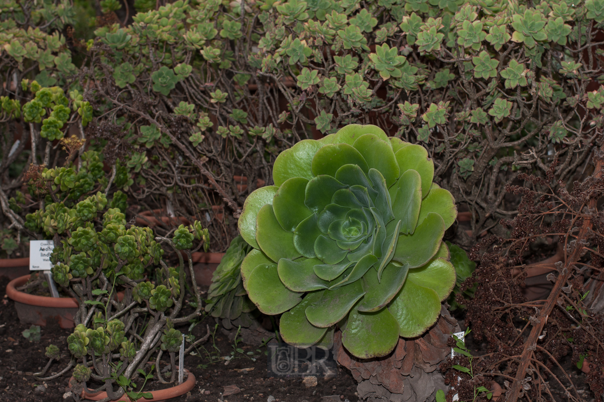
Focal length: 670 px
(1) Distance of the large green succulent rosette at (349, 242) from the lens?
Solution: approximately 33.3 in
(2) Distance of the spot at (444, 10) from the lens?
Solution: approximately 45.6 in
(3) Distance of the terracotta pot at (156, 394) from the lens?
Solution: approximately 39.0 in
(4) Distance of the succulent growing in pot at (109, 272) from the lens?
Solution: approximately 40.6 in
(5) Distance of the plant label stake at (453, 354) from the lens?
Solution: approximately 34.7 in
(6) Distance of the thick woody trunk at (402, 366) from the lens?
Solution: approximately 34.0 in
